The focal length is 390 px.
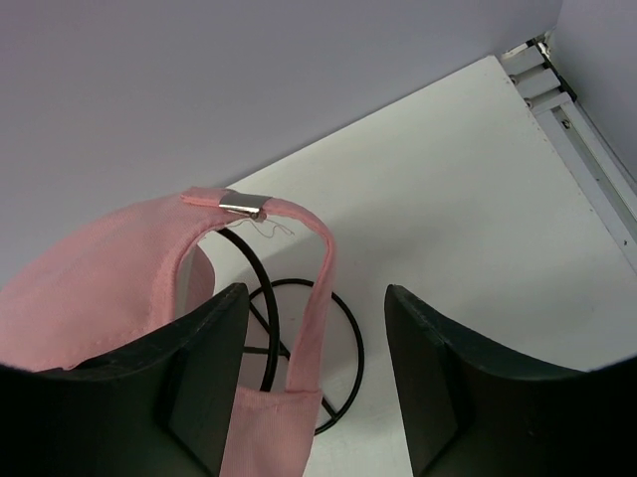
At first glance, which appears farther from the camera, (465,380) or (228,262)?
(228,262)

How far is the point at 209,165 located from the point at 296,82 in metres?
0.127

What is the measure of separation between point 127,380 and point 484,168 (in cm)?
35.6

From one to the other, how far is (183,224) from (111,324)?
4.9cm

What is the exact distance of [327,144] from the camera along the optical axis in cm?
41.3

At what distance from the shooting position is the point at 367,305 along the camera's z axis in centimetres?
35.7

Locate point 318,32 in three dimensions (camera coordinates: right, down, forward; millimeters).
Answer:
(2, -156, 295)

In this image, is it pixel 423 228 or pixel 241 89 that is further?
pixel 423 228

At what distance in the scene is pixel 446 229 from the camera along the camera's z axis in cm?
35.2

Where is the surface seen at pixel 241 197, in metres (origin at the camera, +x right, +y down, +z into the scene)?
(-0.035, -0.019, 0.182)

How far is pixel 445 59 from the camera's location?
0.364 m

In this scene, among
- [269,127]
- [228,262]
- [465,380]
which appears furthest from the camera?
[228,262]

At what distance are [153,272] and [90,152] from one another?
236 mm

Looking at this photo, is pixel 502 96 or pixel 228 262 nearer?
pixel 502 96

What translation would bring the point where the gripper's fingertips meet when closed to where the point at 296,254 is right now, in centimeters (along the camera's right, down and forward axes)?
(-1.7, -0.1, 24.3)

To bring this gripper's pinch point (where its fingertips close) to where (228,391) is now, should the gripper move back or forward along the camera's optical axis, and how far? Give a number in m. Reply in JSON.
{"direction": "back", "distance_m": 0.031}

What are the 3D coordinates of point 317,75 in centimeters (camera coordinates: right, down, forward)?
(0.1, -13.9, 33.4)

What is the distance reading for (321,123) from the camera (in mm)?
394

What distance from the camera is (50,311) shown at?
159mm

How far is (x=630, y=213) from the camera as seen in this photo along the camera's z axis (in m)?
0.321

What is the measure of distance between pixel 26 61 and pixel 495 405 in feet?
1.034

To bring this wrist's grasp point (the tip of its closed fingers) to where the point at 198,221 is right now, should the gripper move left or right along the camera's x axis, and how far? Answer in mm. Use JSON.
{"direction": "left", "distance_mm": 48}

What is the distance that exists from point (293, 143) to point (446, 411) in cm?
36.3

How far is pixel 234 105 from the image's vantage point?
337 millimetres

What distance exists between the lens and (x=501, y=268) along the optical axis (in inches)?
12.93

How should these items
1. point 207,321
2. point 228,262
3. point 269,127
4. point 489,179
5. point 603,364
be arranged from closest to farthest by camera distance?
1. point 207,321
2. point 603,364
3. point 489,179
4. point 269,127
5. point 228,262

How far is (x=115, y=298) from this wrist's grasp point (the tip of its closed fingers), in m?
0.077
